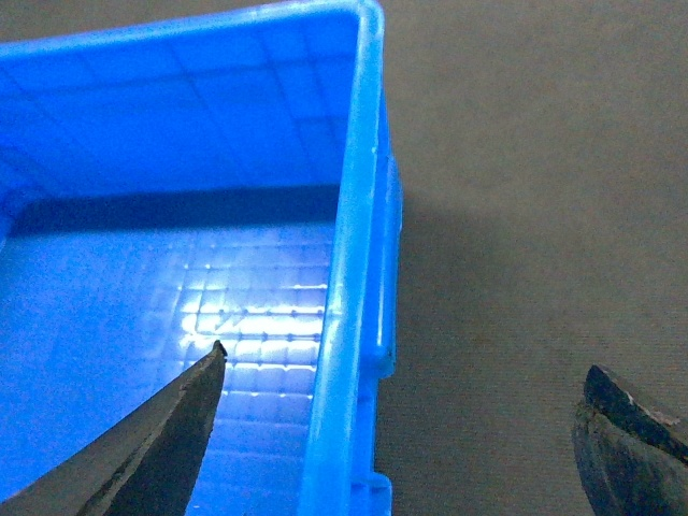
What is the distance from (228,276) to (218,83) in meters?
0.16

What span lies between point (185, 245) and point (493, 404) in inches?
11.64

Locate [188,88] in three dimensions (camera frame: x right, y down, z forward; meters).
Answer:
(-0.116, -0.127, 0.305)

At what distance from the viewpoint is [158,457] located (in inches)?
2.89

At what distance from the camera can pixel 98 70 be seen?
0.30m

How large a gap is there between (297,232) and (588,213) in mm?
245

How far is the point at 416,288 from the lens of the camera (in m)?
0.34

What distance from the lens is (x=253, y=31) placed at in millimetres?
264

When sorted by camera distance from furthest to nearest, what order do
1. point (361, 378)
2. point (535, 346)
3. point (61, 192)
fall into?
point (61, 192)
point (535, 346)
point (361, 378)

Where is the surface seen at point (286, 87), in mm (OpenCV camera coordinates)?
(-45, -123, 295)

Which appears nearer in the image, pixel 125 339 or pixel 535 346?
pixel 535 346

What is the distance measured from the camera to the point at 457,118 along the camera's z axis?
0.44 meters

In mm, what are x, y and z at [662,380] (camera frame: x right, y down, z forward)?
(204, 75, 280)

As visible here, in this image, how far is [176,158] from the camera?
0.38 meters

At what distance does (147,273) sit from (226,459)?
18.8 cm

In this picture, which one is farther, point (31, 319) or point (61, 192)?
point (61, 192)

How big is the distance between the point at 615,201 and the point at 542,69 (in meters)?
0.18

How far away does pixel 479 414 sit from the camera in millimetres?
288

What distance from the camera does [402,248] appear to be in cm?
36.7

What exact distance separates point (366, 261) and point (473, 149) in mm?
289

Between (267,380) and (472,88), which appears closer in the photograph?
(267,380)

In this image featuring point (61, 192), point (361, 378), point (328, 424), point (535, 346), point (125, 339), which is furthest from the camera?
point (61, 192)

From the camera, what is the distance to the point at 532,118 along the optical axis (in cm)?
41.8
